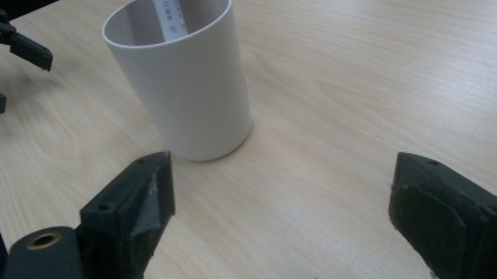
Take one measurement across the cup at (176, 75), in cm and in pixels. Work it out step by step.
Real size ≈ 6.7 cm
Edge pixels: (140, 97), (236, 40)
Size in the image = √((236 - 140)² + (97 - 40)²) = 112 px
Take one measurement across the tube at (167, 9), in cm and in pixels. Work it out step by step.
Real size ≈ 1.3 cm
Edge pixels: (157, 13), (179, 6)
Size in the image = √((179 - 157)² + (13 - 6)²) = 23 px
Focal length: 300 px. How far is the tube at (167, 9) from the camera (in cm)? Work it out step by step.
Distance from the camera = focal length × real size / size in the image = 300 × 1.3 / 23 = 17.0 cm
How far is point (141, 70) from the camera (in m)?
0.16
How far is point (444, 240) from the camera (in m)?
0.07
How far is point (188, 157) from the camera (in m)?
0.22
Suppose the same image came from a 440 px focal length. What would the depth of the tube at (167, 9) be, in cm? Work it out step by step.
Distance from the camera = focal length × real size / size in the image = 440 × 1.3 / 23 = 24.9 cm
